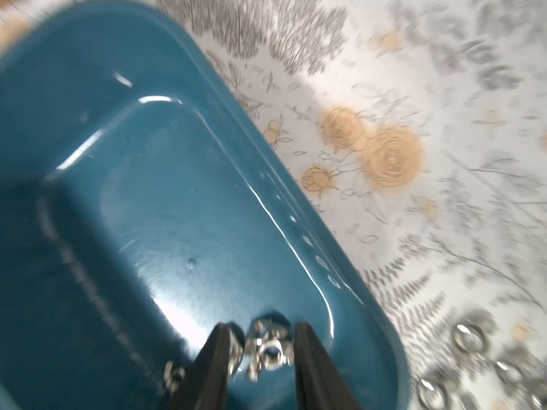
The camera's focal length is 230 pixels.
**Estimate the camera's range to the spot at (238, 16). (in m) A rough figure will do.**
Estimated at 0.16 meters.

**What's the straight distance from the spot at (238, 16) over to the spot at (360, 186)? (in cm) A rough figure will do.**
Around 14 centimeters, point to point.

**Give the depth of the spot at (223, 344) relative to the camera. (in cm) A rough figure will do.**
8 centimeters, roughly.

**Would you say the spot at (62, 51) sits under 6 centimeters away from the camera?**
no

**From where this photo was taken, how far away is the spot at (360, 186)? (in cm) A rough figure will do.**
The camera is 17 centimeters from the spot at (360, 186).

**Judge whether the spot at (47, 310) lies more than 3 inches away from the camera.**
yes

